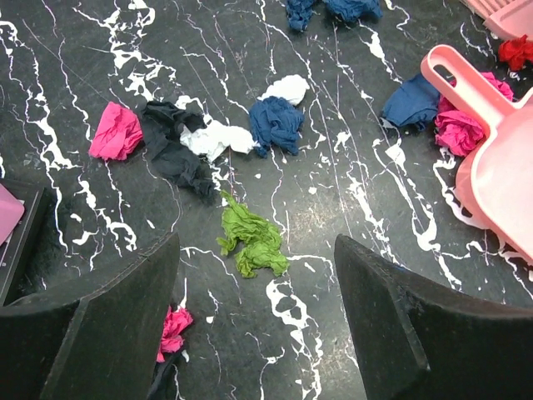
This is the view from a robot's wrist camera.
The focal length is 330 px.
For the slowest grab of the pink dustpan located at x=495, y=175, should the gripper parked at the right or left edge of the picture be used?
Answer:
left
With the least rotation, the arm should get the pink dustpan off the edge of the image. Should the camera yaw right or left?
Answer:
left
